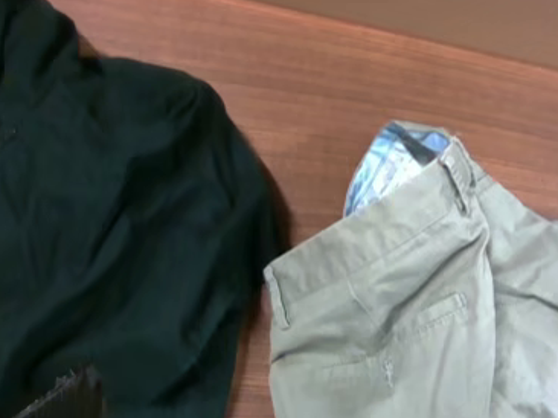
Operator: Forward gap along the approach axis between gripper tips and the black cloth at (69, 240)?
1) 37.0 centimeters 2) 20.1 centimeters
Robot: 2
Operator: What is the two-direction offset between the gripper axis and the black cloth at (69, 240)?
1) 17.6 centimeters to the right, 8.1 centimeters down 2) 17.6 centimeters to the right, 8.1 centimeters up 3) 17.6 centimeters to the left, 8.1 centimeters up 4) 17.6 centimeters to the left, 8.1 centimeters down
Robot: 4
